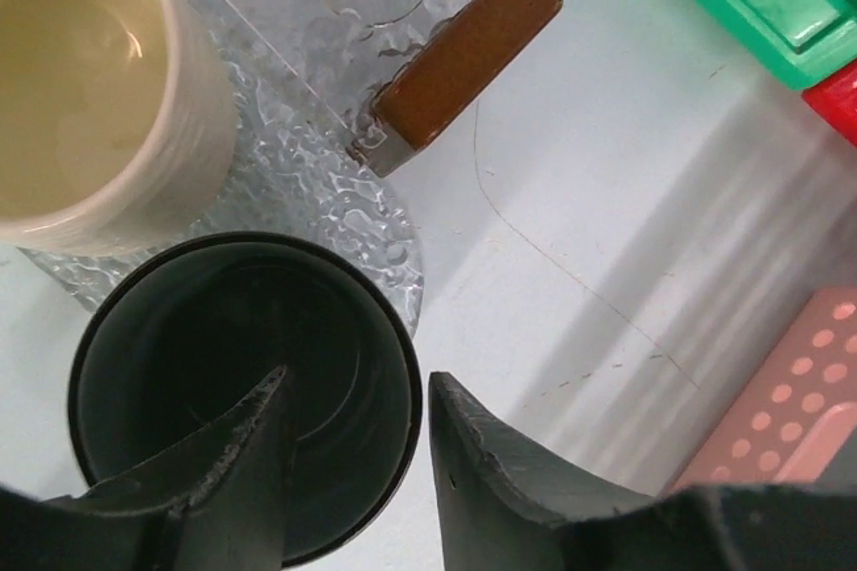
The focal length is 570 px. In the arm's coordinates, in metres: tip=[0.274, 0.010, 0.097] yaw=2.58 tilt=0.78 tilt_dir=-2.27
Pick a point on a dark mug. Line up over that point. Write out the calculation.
Dark mug: at (245, 303)
Going straight down, the gripper lands at: (346, 362)
Error right in the image ~ -0.033 m
Error up in the image ~ 0.019 m
Image right, in the arm's axes = (cos(yaw), sin(yaw)) = (cos(2.58), sin(2.58)) = (-0.846, 0.533)
Image up, in the arm's axes = (-sin(yaw), cos(yaw)) = (-0.533, -0.846)
Move = error right * image right + error up * image up = -0.033 * (-0.846, 0.533) + 0.019 * (-0.533, -0.846) = (0.018, -0.034) m
New position = tip + move = (0.274, 0.010) + (0.018, -0.034) = (0.292, -0.024) m
Length of the move = sqrt(0.018**2 + (-0.034)**2) = 0.038 m
Already lined up (within 0.02 m)? 0.038 >= 0.02, so no
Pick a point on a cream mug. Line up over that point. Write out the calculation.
Cream mug: at (20, 121)
Going straight down, the gripper lands at: (346, 362)
Error right in the image ~ -0.113 m
Error up in the image ~ 0.085 m
Image right, in the arm's axes = (cos(yaw), sin(yaw)) = (cos(2.58), sin(2.58)) = (-0.846, 0.533)
Image up, in the arm's axes = (-sin(yaw), cos(yaw)) = (-0.533, -0.846)
Move = error right * image right + error up * image up = -0.113 * (-0.846, 0.533) + 0.085 * (-0.533, -0.846) = (0.050, -0.132) m
New position = tip + move = (0.274, 0.010) + (0.050, -0.132) = (0.324, -0.122) m
Length of the move = sqrt(0.050**2 + (-0.132)**2) = 0.141 m
Already lined up (within 0.02 m)? 0.141 >= 0.02, so no
